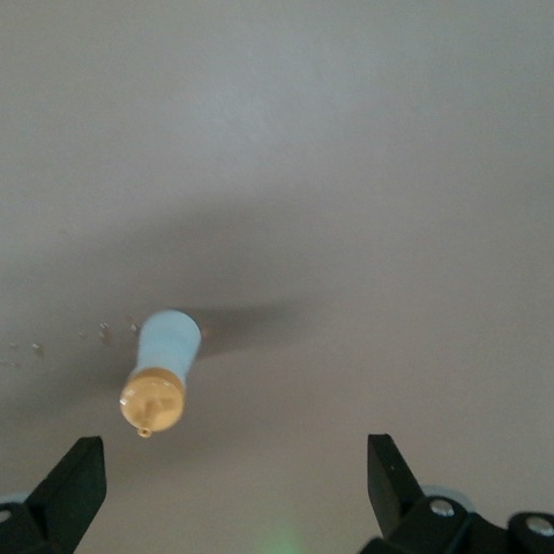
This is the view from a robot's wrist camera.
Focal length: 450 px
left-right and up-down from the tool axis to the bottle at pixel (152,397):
8.6 cm left and 6.8 cm down
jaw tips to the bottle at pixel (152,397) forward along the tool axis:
21.5 cm
